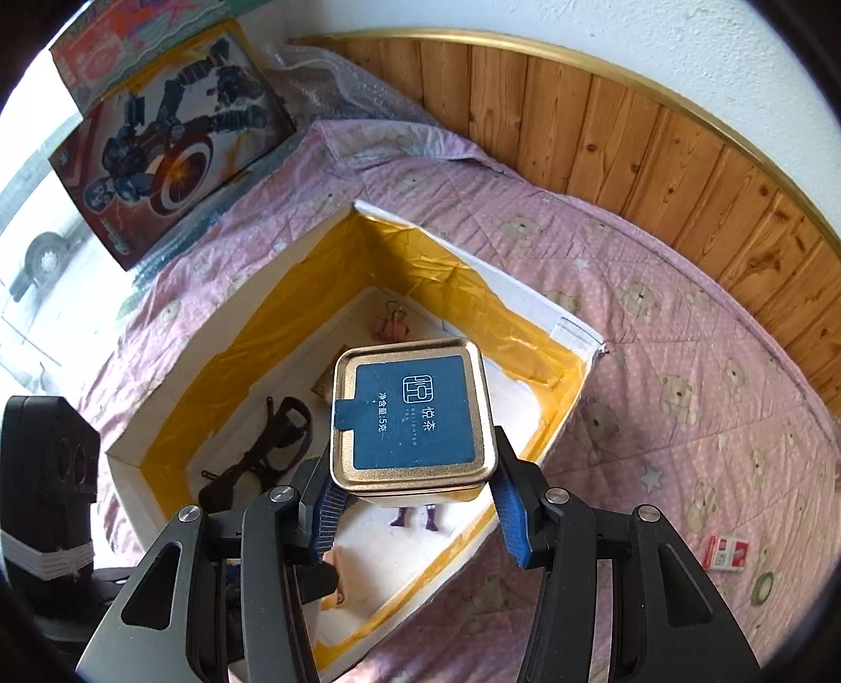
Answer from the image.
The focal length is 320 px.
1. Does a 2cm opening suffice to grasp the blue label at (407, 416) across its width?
No
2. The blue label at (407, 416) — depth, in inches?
About 3.6in
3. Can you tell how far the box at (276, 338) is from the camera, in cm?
About 27.2cm
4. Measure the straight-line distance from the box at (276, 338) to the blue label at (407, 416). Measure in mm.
About 221mm
